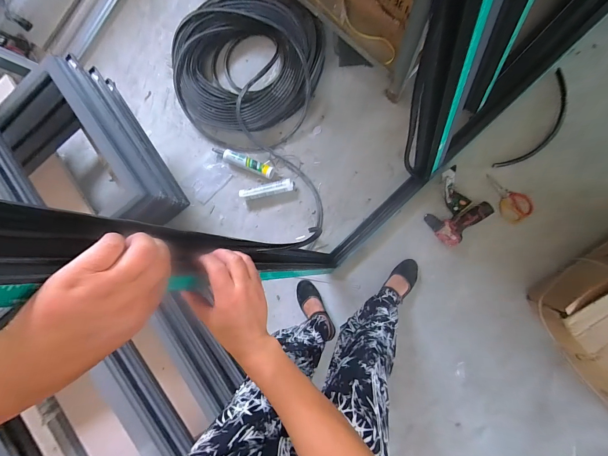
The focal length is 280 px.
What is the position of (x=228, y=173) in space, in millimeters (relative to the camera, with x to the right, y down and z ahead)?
(-328, -235, 1213)

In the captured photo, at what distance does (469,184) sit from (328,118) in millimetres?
607

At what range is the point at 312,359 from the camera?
0.869 meters

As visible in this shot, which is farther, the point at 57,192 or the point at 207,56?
the point at 207,56

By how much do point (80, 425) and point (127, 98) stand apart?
1425mm

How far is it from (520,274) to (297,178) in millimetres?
921

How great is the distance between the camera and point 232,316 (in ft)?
1.138

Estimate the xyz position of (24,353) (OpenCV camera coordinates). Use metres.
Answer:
(-0.187, 0.084, 0.187)

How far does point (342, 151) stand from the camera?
1153 millimetres

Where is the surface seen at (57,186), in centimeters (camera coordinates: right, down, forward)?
(-93.9, -15.7, 106.5)

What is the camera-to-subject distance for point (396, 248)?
1130 millimetres

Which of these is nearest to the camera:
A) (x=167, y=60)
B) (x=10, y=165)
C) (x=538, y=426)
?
(x=10, y=165)

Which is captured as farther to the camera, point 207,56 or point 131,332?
point 207,56

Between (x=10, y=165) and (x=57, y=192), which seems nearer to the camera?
(x=10, y=165)

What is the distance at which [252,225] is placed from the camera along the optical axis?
1217 mm

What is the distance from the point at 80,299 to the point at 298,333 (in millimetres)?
854

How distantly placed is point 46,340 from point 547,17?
4.864ft

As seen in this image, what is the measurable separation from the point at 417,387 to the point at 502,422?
0.308m

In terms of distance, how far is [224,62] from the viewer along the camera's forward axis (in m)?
1.220

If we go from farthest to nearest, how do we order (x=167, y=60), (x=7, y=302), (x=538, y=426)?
(x=167, y=60)
(x=538, y=426)
(x=7, y=302)

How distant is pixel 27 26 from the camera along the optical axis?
1337mm

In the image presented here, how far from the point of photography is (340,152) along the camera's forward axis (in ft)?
3.788

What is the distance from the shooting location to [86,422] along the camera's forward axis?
3.852 ft
